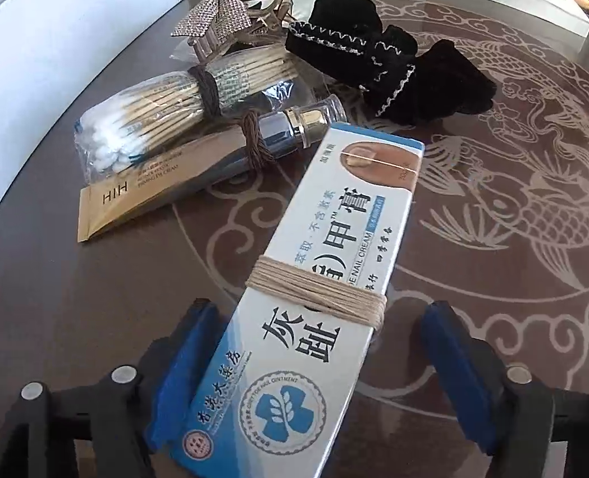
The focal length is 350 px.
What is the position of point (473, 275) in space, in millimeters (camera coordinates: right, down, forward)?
(79, 17, 138)

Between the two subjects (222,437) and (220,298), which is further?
(220,298)

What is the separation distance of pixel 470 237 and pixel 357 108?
9.9 cm

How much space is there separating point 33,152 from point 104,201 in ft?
0.348

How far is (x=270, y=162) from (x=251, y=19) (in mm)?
94

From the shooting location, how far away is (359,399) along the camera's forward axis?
0.118 meters

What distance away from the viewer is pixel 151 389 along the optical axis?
0.238 ft

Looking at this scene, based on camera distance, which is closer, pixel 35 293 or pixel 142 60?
pixel 35 293

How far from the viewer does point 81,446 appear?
106 millimetres

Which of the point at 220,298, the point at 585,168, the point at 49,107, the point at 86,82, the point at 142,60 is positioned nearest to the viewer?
the point at 220,298

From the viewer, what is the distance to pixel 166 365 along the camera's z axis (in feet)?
0.269

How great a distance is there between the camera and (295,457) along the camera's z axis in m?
0.078

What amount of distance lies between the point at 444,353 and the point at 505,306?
0.193 ft

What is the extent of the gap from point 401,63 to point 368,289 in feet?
0.416

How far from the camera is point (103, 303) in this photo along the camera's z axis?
0.141 meters

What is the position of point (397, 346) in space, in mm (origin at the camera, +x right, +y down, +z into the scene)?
(40, 43, 126)

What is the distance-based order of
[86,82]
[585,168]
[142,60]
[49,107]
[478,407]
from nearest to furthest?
[478,407] → [585,168] → [49,107] → [86,82] → [142,60]

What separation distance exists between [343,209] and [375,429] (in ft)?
0.269

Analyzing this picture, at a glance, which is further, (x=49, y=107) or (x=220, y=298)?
(x=49, y=107)

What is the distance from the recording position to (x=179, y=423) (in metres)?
0.081

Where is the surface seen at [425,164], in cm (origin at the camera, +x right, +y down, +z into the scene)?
(6.8, -3.8, 16.8)

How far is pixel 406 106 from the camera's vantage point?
6.75 inches

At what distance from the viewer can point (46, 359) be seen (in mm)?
127
